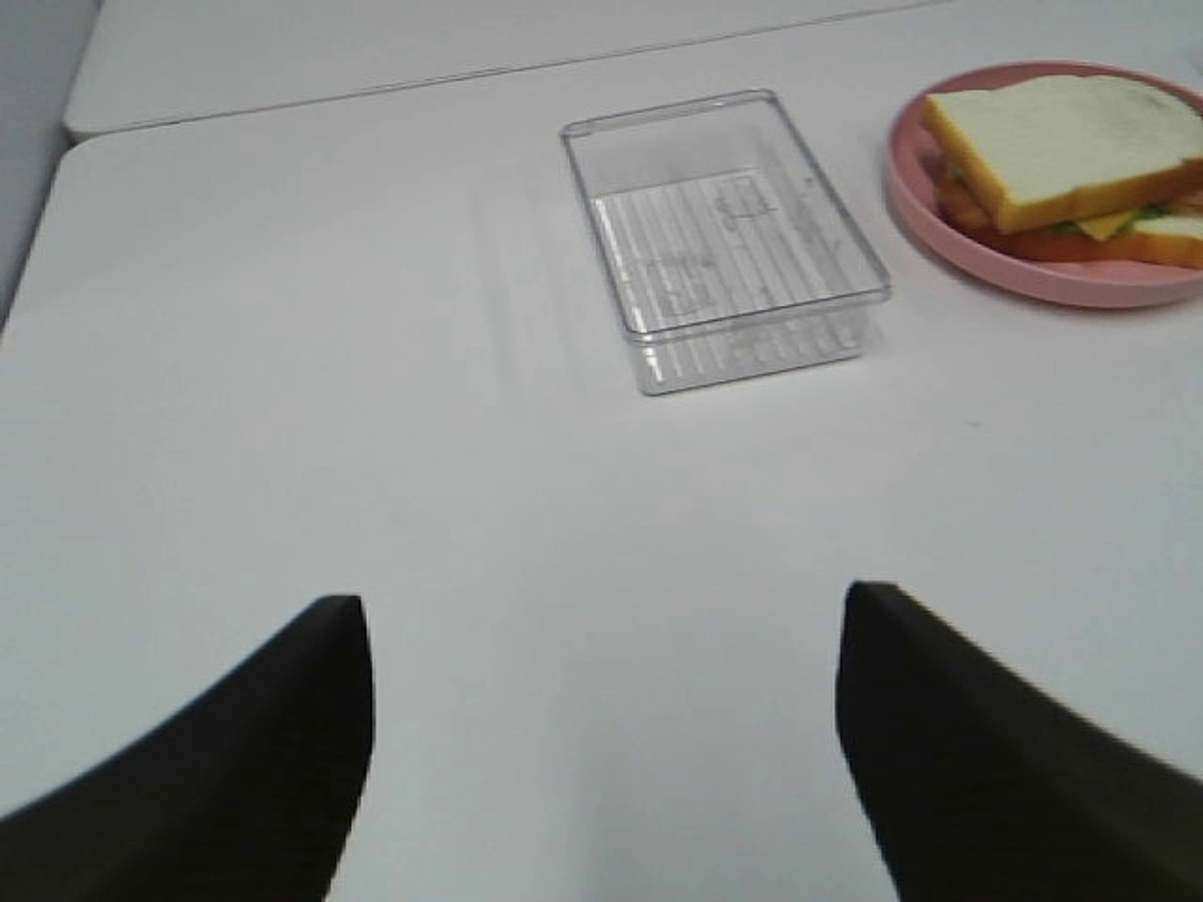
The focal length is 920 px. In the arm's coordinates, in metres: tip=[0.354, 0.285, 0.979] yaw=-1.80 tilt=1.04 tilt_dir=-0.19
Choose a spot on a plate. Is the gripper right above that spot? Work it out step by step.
Plate: at (1100, 282)
Going straight down, the gripper lands: below the picture
Offset right in the picture ≈ 0.246 m
Offset up in the picture ≈ 0.295 m
Picture right, in the arm's axes = (cos(yaw), sin(yaw)) = (cos(-1.80), sin(-1.80)) = (-0.227, -0.974)
Picture up, in the arm's axes = (-sin(yaw), cos(yaw)) = (0.974, -0.227)
Move = offset right * picture right + offset up * picture up = 0.246 * (-0.227, -0.974) + 0.295 * (0.974, -0.227) = (0.231, -0.307) m
Target = tip + move = (0.354, 0.285) + (0.231, -0.307) = (0.585, -0.022) m
Length of the move = sqrt(0.231^2 + (-0.307)^2) = 0.384 m
Lined up (within 0.02 m)? 0.384 >= 0.02, so no
